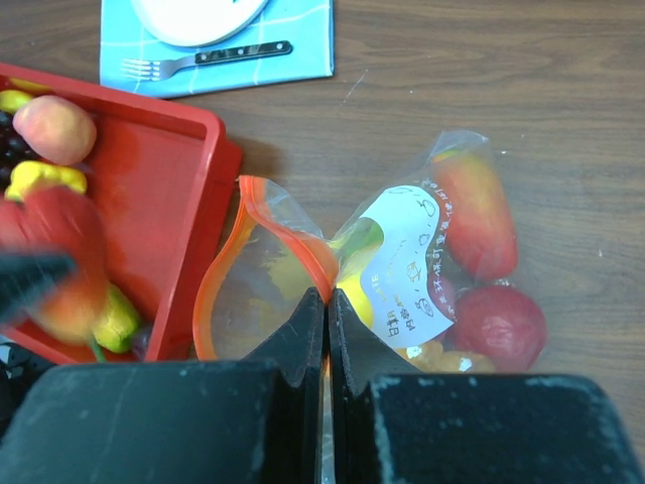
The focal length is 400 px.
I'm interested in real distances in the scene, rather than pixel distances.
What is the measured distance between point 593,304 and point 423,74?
0.854ft

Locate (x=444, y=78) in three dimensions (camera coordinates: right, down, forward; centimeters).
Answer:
(11.0, -16.3, 37.9)

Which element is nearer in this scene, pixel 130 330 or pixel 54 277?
pixel 54 277

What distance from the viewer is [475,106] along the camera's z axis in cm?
37.0

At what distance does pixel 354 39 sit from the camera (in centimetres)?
40.7

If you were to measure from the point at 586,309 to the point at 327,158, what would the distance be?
0.909ft

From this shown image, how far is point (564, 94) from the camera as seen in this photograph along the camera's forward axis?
34.8 cm

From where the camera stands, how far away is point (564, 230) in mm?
345

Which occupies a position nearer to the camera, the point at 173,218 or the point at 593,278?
the point at 593,278

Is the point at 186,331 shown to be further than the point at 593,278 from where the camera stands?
Yes

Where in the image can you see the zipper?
(214, 278)

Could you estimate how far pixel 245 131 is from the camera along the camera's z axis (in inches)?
17.37

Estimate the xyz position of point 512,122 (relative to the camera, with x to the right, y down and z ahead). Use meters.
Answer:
(0.166, -0.115, 0.360)

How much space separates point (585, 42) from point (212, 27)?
0.378 m

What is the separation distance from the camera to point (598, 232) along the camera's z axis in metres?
0.337

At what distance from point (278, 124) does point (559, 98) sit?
0.894 feet

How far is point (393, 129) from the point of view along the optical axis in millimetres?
392

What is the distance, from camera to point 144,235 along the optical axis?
0.475 metres
